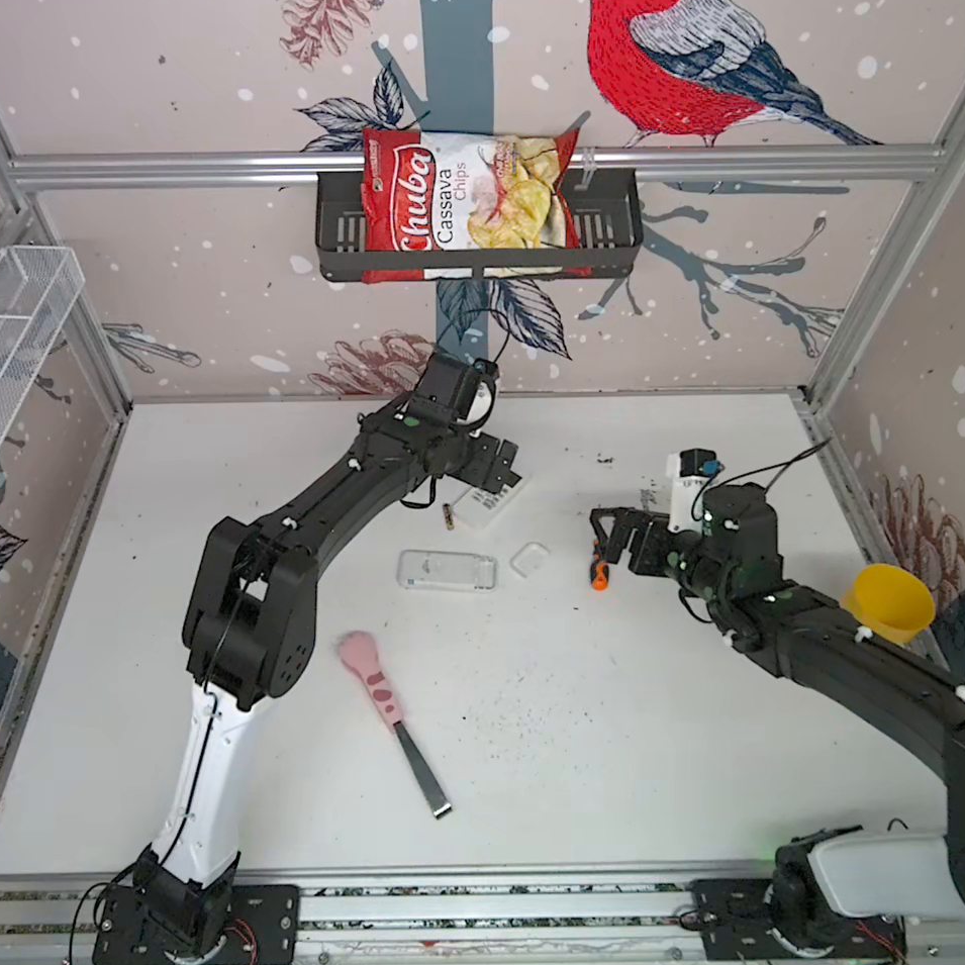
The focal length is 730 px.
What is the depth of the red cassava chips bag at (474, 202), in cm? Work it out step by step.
Physical size ≈ 17.4 cm
Opposite edges: (474, 127), (474, 278)
Apparent size = 278 - 127 = 151 px
Depth = focal length * physical size / apparent size = 730 * 17.4 / 151 = 84.1 cm
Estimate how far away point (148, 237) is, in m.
1.059
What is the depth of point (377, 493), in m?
0.673
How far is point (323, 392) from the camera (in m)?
1.267
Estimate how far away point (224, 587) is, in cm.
57.7
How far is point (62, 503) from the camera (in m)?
1.148
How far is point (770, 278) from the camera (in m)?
1.107
